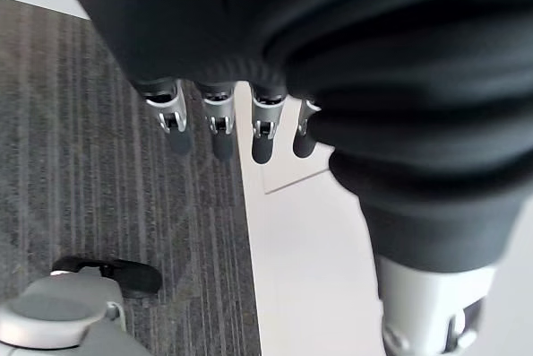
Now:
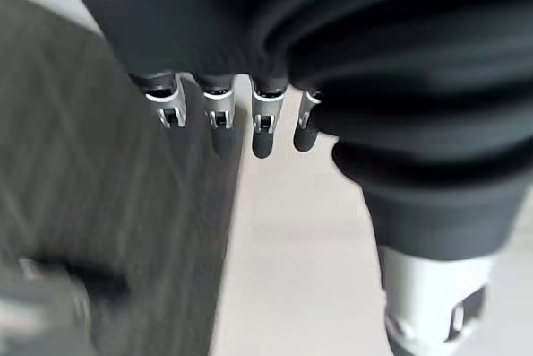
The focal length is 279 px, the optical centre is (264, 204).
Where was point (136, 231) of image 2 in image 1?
[153, 218]
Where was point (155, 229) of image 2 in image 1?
[171, 212]
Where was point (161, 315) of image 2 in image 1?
[198, 292]
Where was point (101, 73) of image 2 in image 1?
[78, 69]
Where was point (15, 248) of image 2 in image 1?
[42, 255]
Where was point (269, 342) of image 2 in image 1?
[308, 291]
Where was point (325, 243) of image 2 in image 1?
hidden
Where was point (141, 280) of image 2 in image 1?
[171, 262]
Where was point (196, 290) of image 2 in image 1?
[225, 263]
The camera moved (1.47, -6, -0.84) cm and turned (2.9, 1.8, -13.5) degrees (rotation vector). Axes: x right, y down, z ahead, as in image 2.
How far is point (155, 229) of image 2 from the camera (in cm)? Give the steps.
In image 1: (171, 212)
Lens distortion: small
With the camera's turn undone = (171, 212) rotated by (-2.9, -1.8, 13.5) degrees = (160, 203)
Parallax in y = 203 − 229 = -26 px
Pixels from centre = 203 − 204 = -1 px
Depth = (focal length × move down − pixels from centre × move ahead) ÷ parallax = (279 × (-6) − (-1) × (-0.84)) ÷ (-26) = (-1674 − 0.84) ÷ (-26) = -1674.84 ÷ (-26) = 64.4 cm
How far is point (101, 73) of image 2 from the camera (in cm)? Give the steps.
In image 1: (78, 69)
Lens distortion: small
With the camera's turn undone = (78, 69) rotated by (-2.9, -1.8, 13.5) degrees = (105, 44)
Parallax in y = 44 − 73 = -29 px
Pixels from centre = 44 − 204 = -160 px
Depth = (focal length × move down − pixels from centre × move ahead) ÷ parallax = (279 × (-6) − (-160) × (-0.84)) ÷ (-29) = (-1674 − 134.4) ÷ (-29) = -1808.4 ÷ (-29) = 62.4 cm
